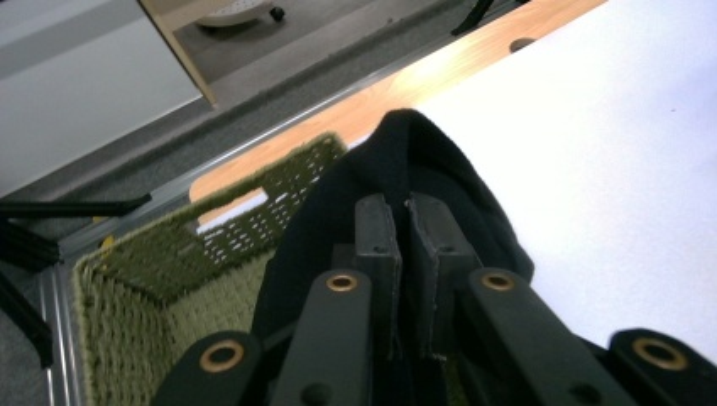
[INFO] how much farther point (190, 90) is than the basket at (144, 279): 101.2 centimetres
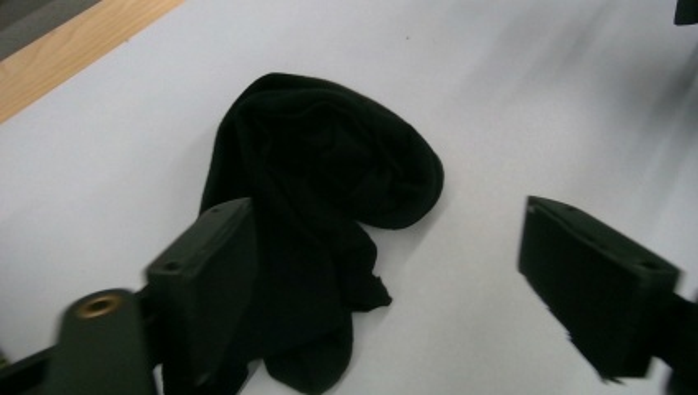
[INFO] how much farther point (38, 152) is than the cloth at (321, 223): 6.8 centimetres
